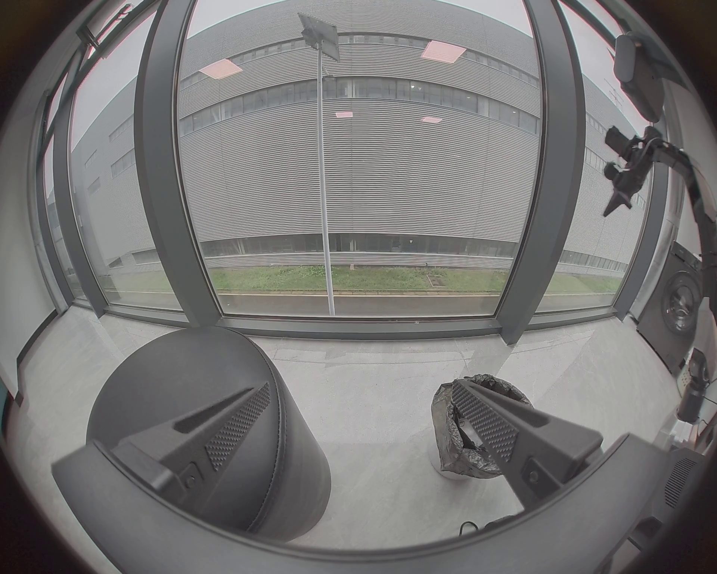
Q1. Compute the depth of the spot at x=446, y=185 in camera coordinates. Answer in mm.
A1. 587

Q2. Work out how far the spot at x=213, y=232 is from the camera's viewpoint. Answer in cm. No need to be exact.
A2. 67

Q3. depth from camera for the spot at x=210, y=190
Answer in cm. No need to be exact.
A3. 58

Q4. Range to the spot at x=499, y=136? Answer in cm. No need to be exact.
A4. 47

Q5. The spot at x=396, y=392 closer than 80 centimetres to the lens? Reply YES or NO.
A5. YES

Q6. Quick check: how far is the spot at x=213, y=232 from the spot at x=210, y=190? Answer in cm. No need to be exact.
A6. 17

